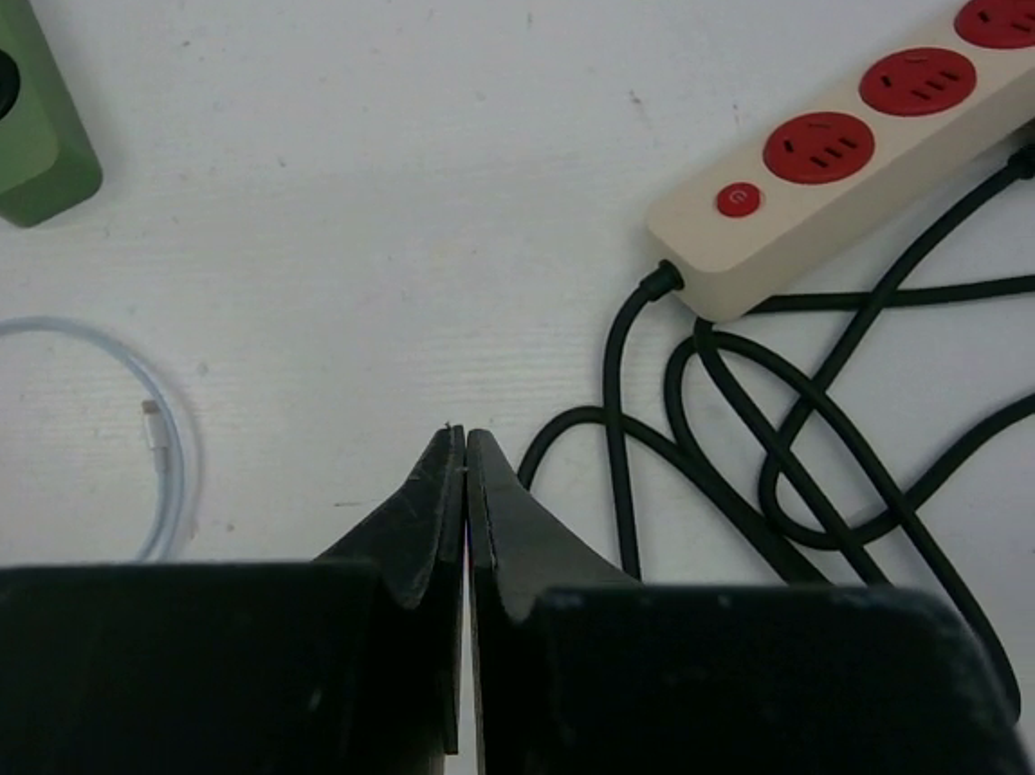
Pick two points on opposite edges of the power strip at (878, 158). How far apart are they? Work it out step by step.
True span ~ 5.2 cm
Endpoints: (832, 87), (908, 203)
Span in the image = sqrt((908 - 832)**2 + (203 - 87)**2) = 139 px
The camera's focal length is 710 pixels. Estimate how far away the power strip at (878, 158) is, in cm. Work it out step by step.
Depth = focal length * true span / span in the image = 710 * 5.2 / 139 = 26.6 cm
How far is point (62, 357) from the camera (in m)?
0.296
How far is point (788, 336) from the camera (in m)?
0.280
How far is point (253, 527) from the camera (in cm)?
28.1
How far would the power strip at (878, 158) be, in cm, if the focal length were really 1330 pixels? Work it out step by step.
Depth = focal length * true span / span in the image = 1330 * 5.2 / 139 = 49.8 cm
